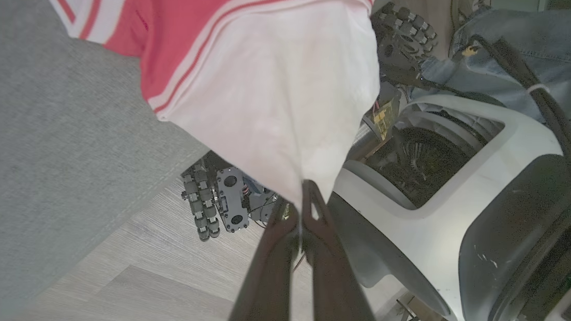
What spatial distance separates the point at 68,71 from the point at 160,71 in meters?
0.057

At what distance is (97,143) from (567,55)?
0.832 metres

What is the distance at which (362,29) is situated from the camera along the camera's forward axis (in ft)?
0.478

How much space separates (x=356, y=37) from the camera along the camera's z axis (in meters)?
0.144

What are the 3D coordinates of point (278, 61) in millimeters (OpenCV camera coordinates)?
(-3, -52, 133)

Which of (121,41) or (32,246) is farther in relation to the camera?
(32,246)

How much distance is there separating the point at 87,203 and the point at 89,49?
0.122m

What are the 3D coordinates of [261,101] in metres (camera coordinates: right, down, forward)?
(-0.012, -0.030, 0.130)

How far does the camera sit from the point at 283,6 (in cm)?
13.7

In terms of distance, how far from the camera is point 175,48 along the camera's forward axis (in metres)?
0.146

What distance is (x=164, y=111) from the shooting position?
0.484ft

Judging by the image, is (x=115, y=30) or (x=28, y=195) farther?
(x=28, y=195)

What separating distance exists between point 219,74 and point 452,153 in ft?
0.873

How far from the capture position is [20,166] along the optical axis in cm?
16.7

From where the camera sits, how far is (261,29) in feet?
0.449

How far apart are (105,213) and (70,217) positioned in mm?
24

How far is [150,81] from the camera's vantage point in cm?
15.0

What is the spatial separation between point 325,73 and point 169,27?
0.301ft

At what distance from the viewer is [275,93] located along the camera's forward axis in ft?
0.422

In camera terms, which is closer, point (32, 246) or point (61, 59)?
point (61, 59)

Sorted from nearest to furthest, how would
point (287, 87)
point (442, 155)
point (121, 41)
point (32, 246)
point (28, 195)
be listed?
point (287, 87) → point (121, 41) → point (28, 195) → point (32, 246) → point (442, 155)

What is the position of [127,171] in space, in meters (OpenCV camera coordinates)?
(-0.127, 0.009, 0.209)

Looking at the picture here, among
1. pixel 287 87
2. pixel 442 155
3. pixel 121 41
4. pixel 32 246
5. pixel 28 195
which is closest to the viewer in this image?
pixel 287 87
